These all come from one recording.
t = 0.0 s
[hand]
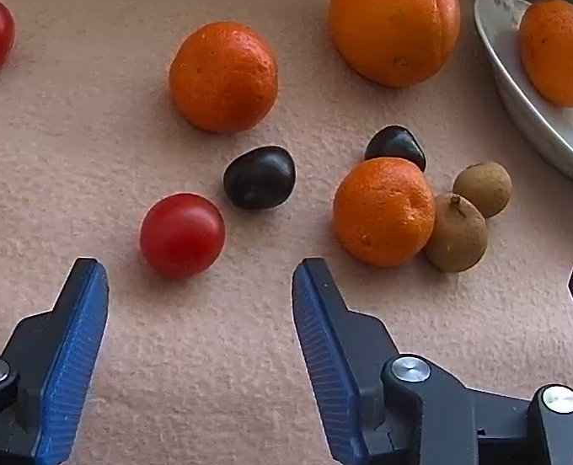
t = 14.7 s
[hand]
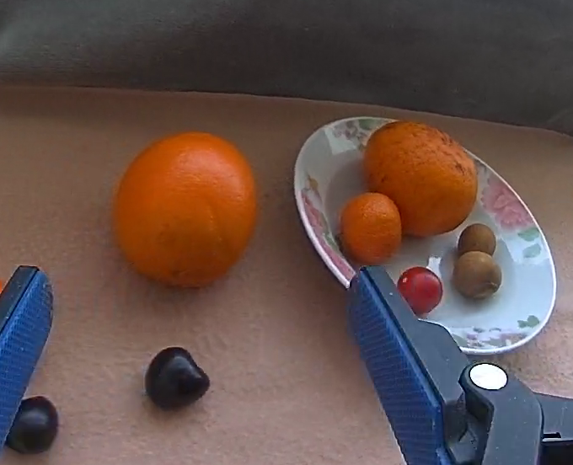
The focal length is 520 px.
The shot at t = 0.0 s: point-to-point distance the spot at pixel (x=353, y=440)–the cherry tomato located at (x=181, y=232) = 8 cm.
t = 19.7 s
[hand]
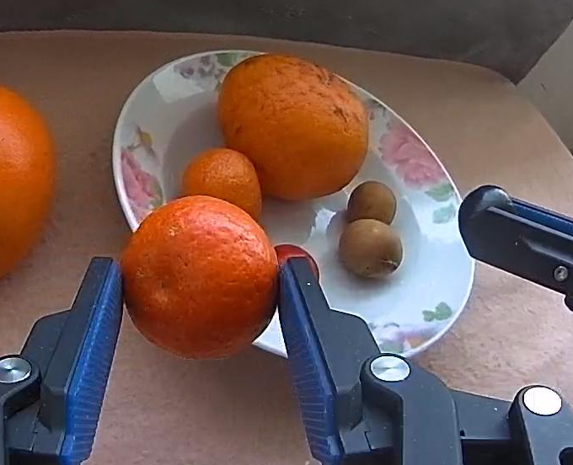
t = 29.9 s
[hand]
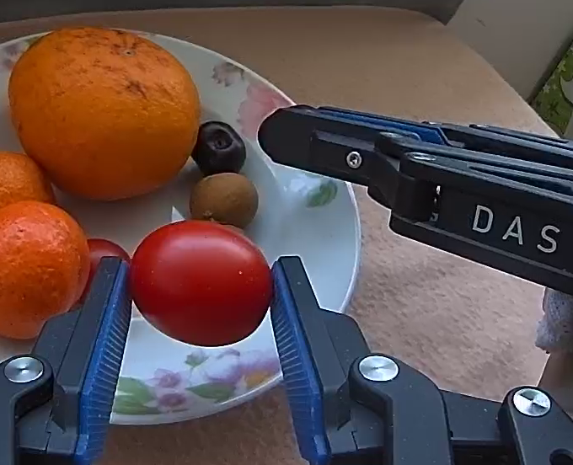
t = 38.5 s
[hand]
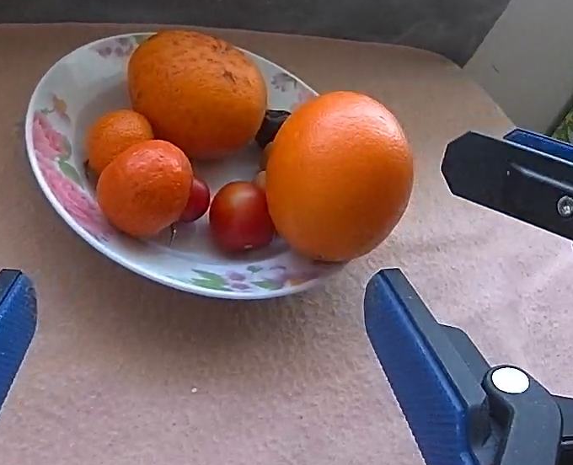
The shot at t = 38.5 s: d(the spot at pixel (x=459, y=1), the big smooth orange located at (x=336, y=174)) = 32 cm.
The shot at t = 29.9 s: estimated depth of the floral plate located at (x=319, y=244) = 20 cm.
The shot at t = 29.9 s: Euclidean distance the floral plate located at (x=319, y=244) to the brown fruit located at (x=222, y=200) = 4 cm.
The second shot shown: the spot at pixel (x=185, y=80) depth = 30 cm.
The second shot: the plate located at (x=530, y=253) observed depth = 32 cm.
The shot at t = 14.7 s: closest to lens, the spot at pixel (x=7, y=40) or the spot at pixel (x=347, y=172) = The spot at pixel (x=7, y=40).
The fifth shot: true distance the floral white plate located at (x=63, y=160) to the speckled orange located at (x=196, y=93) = 7 cm.
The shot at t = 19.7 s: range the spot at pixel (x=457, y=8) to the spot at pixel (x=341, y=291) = 26 cm.
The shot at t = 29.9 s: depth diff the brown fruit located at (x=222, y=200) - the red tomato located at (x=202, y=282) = 8 cm.
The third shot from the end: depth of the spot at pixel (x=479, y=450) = 8 cm.
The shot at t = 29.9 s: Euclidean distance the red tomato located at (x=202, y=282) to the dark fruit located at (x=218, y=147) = 11 cm.
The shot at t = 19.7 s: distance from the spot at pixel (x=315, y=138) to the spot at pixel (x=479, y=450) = 16 cm.
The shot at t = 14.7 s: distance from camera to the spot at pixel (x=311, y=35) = 30 cm.
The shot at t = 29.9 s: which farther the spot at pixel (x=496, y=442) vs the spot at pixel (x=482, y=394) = The spot at pixel (x=482, y=394).
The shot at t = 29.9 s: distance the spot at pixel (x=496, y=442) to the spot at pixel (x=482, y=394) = 15 cm.
